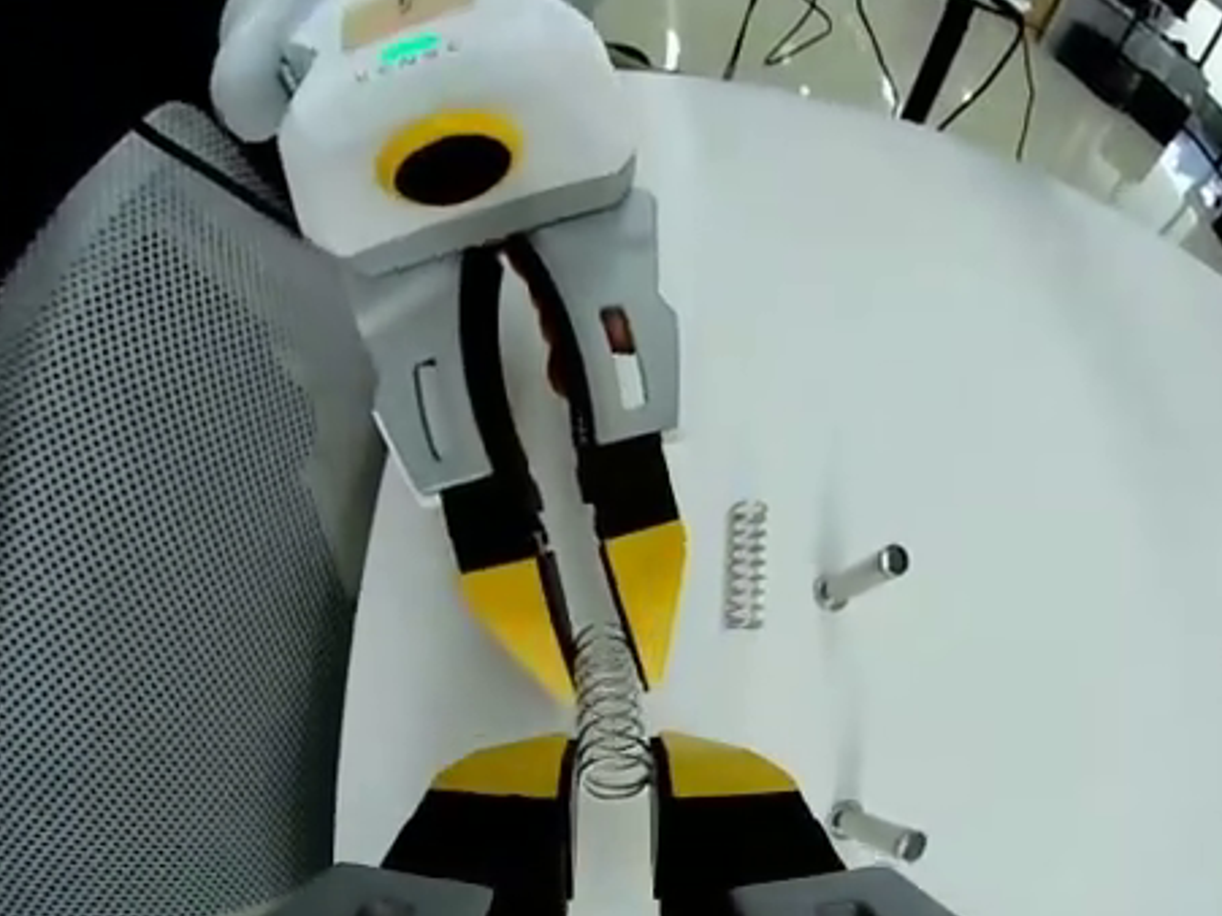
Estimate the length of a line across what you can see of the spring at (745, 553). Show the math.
Real span ≈ 5.3 cm
Opposite edges: (743, 628), (747, 503)
Span in the image = √((747 - 743)² + (628 - 503)²) = 125 px
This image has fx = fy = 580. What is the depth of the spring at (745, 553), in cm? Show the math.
Distance = focal length × real span / span in the image = 580 × 5.3 / 125 = 24.6 cm
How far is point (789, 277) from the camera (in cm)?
29.3
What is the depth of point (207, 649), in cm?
17.8
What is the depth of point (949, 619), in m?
0.223
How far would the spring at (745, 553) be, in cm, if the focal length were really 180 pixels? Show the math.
Distance = focal length × real span / span in the image = 180 × 5.3 / 125 = 7.6 cm
